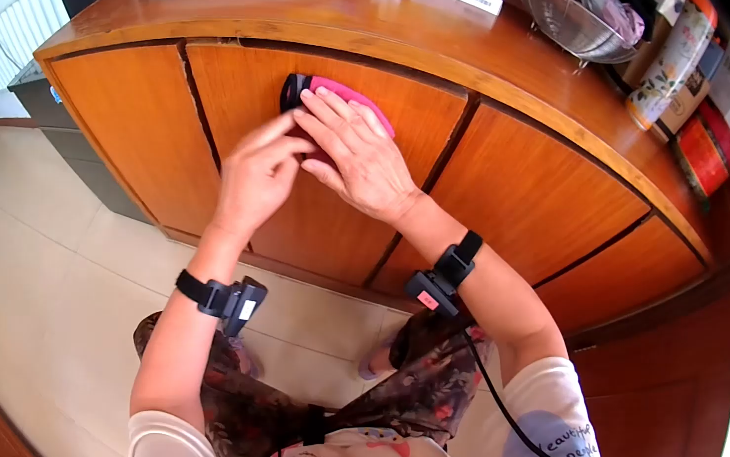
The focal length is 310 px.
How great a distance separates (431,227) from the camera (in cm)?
31.9

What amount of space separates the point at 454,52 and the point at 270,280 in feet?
2.788

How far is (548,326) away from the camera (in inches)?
10.74

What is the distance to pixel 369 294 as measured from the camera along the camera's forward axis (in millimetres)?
846

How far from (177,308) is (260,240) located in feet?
1.648

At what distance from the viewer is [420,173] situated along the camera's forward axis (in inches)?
15.36

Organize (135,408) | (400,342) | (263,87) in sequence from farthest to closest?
(400,342)
(263,87)
(135,408)

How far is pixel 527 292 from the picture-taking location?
288 mm

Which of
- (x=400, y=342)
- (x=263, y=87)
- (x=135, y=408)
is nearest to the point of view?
(x=135, y=408)

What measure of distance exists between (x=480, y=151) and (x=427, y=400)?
1.357 feet

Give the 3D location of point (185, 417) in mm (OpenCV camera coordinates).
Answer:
(-174, 190, 223)

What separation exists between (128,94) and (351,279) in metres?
0.653

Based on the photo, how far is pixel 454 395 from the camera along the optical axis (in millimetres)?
469

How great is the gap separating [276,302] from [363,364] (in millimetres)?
361

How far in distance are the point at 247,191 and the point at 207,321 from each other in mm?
138

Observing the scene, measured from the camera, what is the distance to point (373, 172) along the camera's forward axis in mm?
311

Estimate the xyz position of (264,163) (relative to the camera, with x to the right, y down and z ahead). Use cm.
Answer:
(-9.2, -6.2, 26.9)

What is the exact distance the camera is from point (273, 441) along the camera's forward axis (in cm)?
38.8

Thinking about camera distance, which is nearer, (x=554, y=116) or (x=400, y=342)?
(x=554, y=116)

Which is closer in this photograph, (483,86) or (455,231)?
(483,86)

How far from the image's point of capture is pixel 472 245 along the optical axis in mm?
311

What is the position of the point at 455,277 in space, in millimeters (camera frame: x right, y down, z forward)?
(98, 51, 315)
